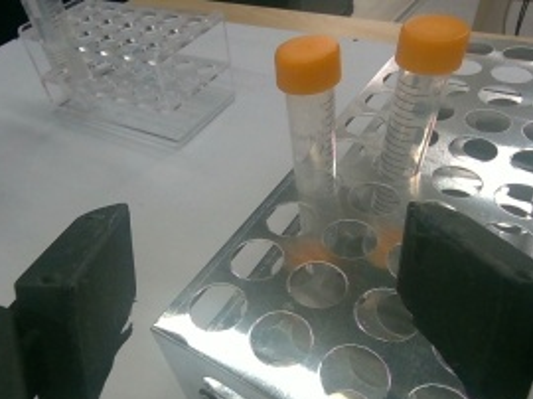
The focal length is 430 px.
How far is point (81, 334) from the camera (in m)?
0.074
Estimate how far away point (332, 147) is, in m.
0.160
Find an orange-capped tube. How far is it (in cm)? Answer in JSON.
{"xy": [308, 56], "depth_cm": 13.2}
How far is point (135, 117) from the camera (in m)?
0.342
